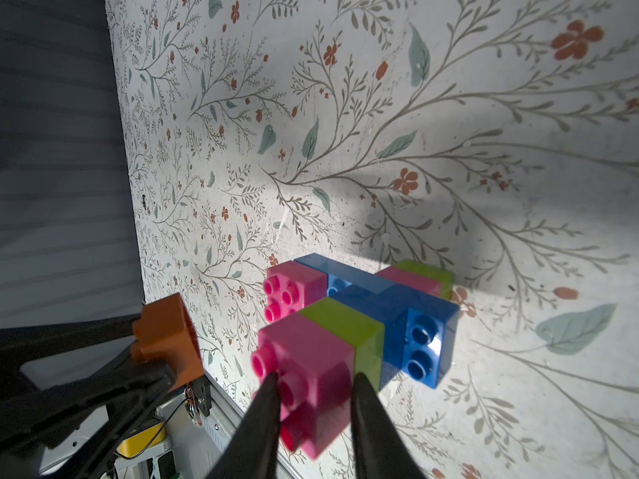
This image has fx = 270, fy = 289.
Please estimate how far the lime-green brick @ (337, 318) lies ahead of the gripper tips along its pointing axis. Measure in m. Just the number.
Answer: 0.02
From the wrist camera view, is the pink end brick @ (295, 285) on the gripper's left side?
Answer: Yes
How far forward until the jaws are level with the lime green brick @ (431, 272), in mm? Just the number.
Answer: 72
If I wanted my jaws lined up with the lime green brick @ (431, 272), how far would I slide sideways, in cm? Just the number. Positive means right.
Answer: +7
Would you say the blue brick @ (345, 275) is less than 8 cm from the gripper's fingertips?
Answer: Yes
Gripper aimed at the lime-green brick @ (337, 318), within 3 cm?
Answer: Yes
